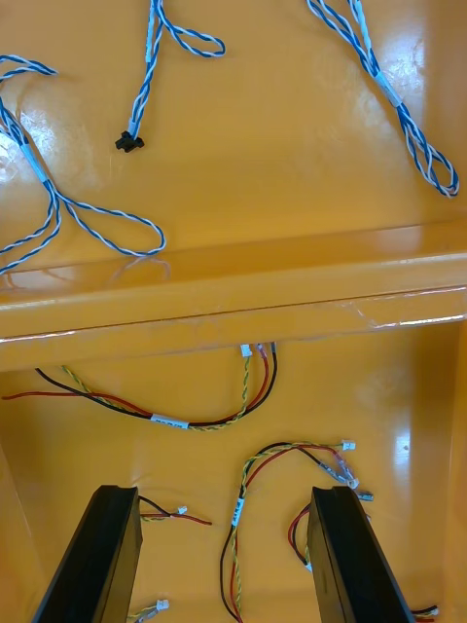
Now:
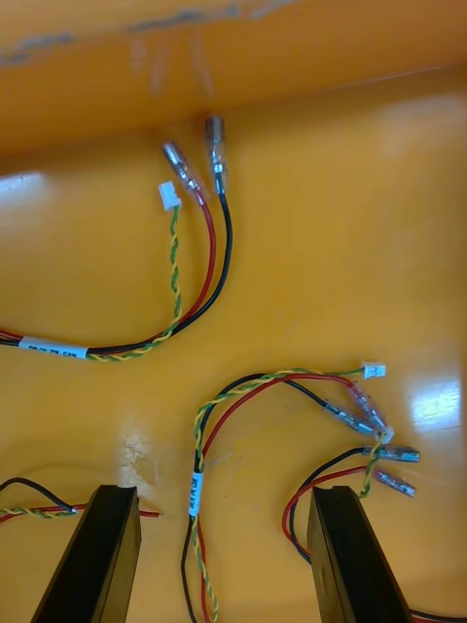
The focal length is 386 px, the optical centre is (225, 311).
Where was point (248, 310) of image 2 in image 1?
[280, 408]
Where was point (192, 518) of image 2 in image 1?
[233, 527]
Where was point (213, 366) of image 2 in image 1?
[257, 437]
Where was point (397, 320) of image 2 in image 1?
[363, 418]
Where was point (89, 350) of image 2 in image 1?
[190, 424]
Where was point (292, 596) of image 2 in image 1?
[289, 586]
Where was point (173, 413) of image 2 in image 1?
[230, 462]
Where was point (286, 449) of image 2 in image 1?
[294, 487]
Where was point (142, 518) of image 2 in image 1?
[201, 525]
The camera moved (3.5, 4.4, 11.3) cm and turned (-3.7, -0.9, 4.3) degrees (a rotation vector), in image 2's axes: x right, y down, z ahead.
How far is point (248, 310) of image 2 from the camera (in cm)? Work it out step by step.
Same point in image 1: (280, 408)
Lens distortion: small
With the camera's turn undone = (280, 408) rotated by (3.7, 0.9, -4.3) degrees = (292, 378)
Parallax in y = 378 - 310 = 68 px
Pixels from centre = 378 - 311 = 67 px
Depth = (focal length · move down - pixels from centre · move ahead) / parallax = (386 · 4.4 - 67 · 11.3) / 68 = (1698.4 - 757.1) / 68 = 941.3 / 68 = 13.8 cm
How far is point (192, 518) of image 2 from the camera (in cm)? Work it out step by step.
Same point in image 1: (233, 527)
Lens distortion: small
With the camera's turn undone = (233, 527) rotated by (3.7, 0.9, -4.3) degrees = (253, 494)
Parallax in x = 253 - 192 = 61 px
Pixels from centre = 253 - 225 = 28 px
Depth = (focal length · move right - pixels from centre · move ahead) / parallax = (386 · 3.5 - 28 · 11.3) / 61 = (1351 - 316.4) / 61 = 1034.6 / 61 = 17.0 cm
